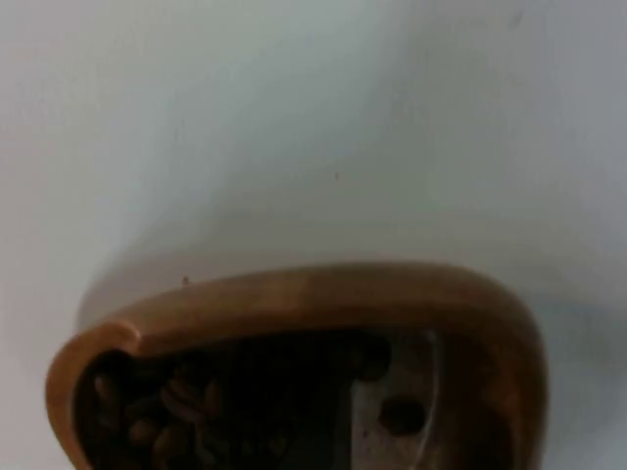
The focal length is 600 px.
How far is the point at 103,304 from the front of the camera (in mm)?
127

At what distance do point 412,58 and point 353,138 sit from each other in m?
0.019

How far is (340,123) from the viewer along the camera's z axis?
0.397 feet

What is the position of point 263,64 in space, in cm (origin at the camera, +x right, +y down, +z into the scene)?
(-1.0, -3.7, 11.9)

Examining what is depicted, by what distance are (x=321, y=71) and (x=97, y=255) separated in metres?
0.059

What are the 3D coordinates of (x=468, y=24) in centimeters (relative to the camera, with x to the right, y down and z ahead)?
(3.1, -4.5, 11.8)

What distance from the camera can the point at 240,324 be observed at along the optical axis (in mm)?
107

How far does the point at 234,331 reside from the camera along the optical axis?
0.107 meters

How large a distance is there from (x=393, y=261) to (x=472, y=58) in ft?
0.143

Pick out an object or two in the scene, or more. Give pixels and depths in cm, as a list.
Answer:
- cup (295, 299): 10.7 cm

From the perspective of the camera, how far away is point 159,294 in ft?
0.414

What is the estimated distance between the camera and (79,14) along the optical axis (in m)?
0.116

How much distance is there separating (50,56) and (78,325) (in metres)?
0.055

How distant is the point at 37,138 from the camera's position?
0.120m

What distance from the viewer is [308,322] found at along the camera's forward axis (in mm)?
107
